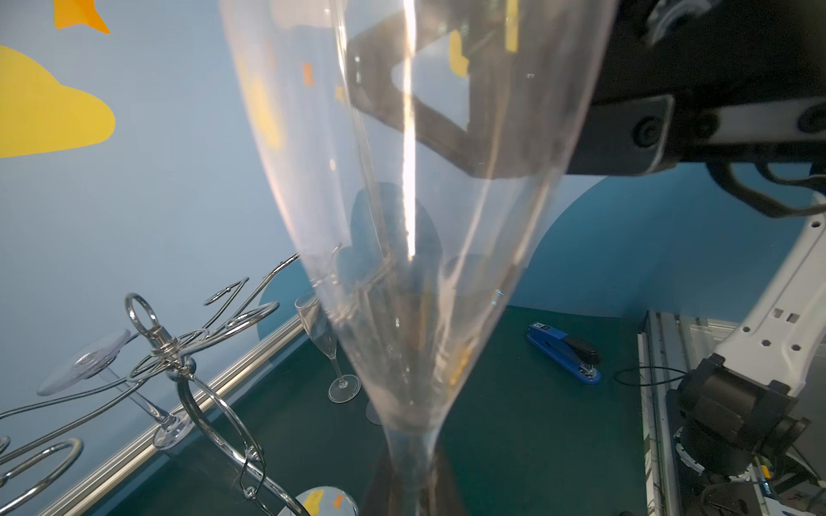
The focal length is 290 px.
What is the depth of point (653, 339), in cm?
56.5
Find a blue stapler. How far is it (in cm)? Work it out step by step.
Pixel: (566, 348)
Edges: (557, 362), (576, 337)
Size in pixels = sqrt((576 - 557)^2 + (362 - 337)^2) = 31 px
True size ≈ 5.7 cm
Distance from the camera = focal length * true size / size in pixels = 290 * 5.7 / 31 = 53.3 cm
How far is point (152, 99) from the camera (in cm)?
46.4
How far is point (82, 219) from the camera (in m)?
0.415
